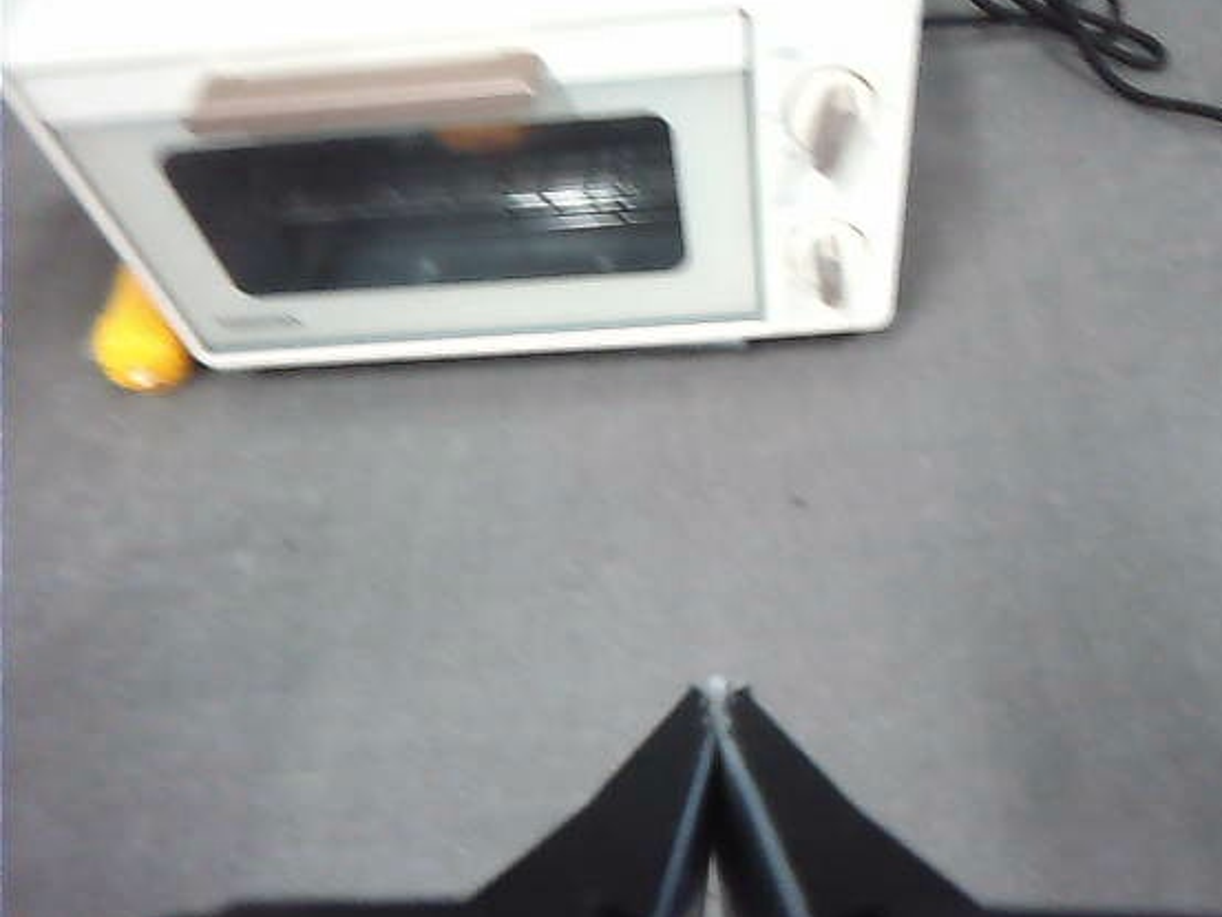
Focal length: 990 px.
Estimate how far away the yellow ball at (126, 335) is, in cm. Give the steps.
Actual size ~ 5.4 cm
Edges: (104, 302), (164, 390)
Size in the image = sqrt((164 - 104)**2 + (390 - 302)**2) = 107 px
Distance from the camera = focal length * actual size / size in the image = 990 * 5.4 / 107 = 50.0 cm
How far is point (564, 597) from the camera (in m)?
0.460
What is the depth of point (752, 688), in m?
0.430
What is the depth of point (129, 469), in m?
0.513
